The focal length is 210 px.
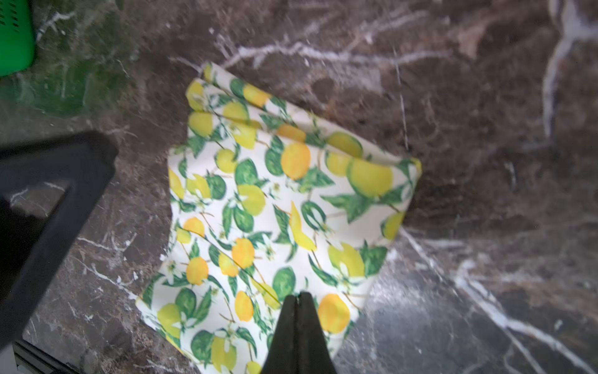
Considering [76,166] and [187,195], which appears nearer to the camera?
[76,166]

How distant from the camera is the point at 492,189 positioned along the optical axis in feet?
0.386

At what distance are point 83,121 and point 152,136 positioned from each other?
5.29 inches

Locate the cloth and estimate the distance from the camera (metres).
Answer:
(275, 210), 0.149 metres

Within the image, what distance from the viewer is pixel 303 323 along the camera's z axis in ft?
0.242

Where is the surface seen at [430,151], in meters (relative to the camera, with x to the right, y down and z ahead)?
(0.080, -0.019, 0.127)

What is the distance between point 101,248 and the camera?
0.286 meters

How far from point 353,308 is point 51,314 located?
21.77 inches

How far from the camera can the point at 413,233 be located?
135 mm

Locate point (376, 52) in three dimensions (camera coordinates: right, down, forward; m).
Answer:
(0.049, -0.079, 0.133)

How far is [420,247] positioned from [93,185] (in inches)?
7.04

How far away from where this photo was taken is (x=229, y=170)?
0.160 meters

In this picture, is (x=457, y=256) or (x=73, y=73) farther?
(x=73, y=73)

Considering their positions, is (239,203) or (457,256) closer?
(457,256)

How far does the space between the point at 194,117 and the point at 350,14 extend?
132 millimetres

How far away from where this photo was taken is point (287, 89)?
0.158 m

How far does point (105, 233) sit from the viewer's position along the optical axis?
0.277 metres

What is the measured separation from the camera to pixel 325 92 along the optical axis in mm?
148
